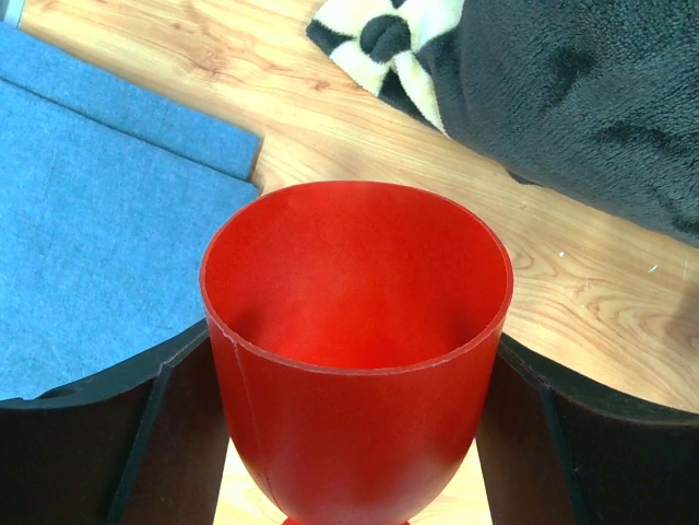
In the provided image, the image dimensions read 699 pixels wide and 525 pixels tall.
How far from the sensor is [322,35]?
237 mm

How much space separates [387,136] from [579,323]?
17.8 centimetres

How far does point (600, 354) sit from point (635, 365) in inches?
1.06

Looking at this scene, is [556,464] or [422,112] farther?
[422,112]

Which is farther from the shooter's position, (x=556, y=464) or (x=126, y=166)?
(x=126, y=166)

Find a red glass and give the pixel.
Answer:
(355, 340)

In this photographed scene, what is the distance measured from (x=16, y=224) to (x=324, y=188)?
220mm

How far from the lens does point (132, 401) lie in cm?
7.2

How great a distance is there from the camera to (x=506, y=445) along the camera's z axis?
4.01 inches

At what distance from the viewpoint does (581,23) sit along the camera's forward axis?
0.457 feet

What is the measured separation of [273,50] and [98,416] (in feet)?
0.81

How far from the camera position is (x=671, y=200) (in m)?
0.16

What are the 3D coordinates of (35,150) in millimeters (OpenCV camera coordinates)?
(-184, -66, 242)

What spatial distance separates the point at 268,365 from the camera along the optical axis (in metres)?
0.08

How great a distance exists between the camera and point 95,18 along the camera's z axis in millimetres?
249

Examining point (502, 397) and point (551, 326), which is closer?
point (502, 397)

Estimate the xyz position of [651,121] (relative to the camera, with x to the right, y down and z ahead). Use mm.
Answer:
(97, -47, 138)

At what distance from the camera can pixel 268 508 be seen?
0.29m

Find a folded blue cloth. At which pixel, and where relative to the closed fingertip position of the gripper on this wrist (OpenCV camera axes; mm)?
(99, 219), offset (-151, -46, 100)
